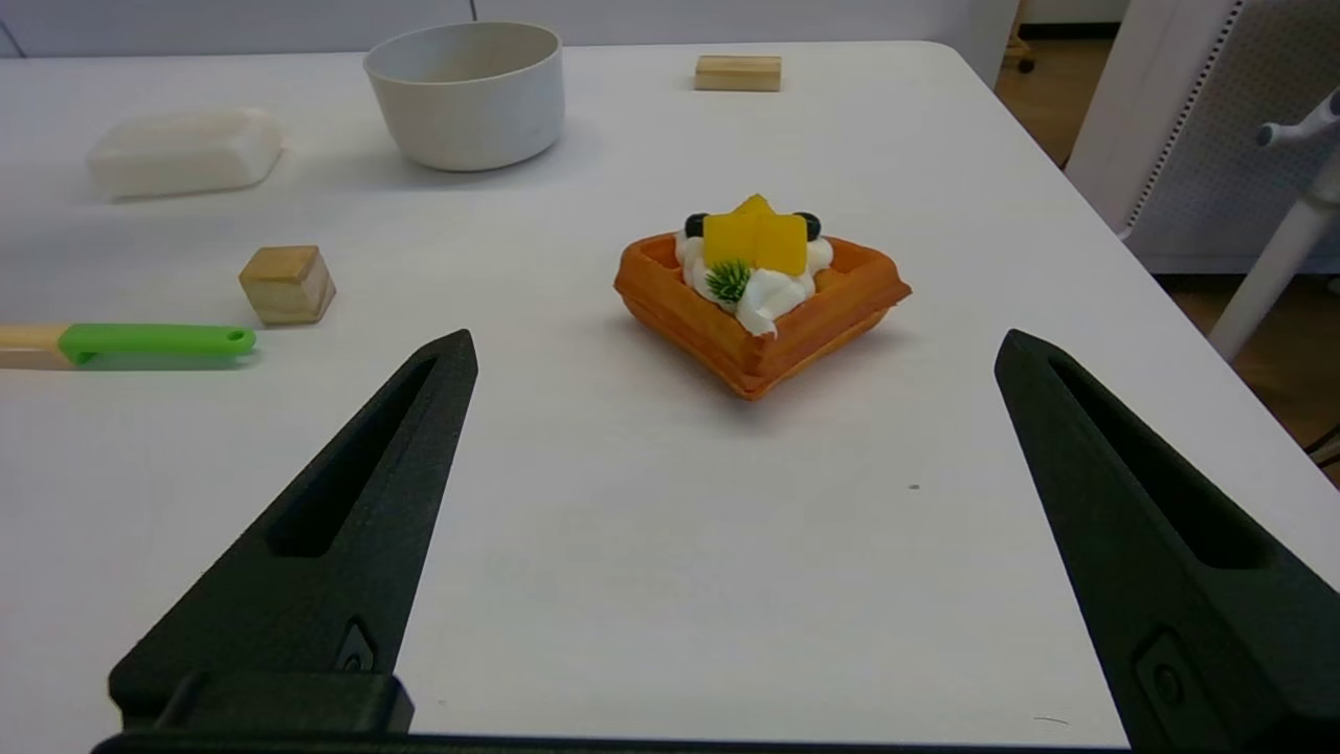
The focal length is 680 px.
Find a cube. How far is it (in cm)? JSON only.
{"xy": [288, 284], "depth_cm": 35.0}
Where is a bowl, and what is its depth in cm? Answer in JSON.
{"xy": [465, 95], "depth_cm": 43.6}
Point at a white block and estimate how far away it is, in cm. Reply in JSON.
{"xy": [187, 151], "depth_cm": 45.5}
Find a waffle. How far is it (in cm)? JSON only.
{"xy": [759, 292], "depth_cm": 29.9}
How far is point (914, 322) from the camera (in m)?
0.368
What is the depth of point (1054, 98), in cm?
237.2
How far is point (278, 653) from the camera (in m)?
0.066
